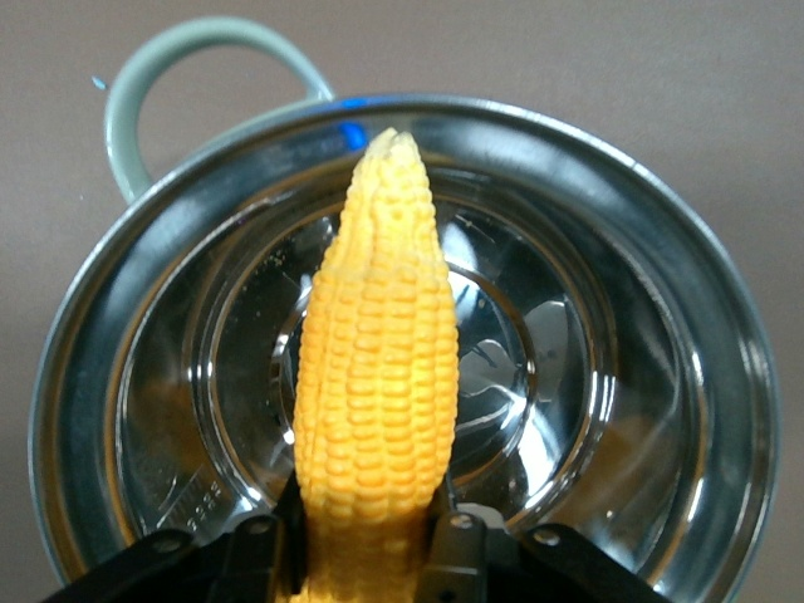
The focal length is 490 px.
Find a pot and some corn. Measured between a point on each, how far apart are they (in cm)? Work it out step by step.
Pot: pixel (562, 367), depth ≈ 27.3 cm
Corn: pixel (378, 364), depth ≈ 11.8 cm
Difference across the image ≈ 9.7 cm
Depth difference = 27.3 − 11.8 = 15.5 cm
Straight-line distance = √(difference across the image² + depth difference²) = √(9.7² + 15.5²) = 18.3 cm
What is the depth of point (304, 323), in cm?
12.6
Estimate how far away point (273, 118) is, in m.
0.129
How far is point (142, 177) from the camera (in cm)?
14.8
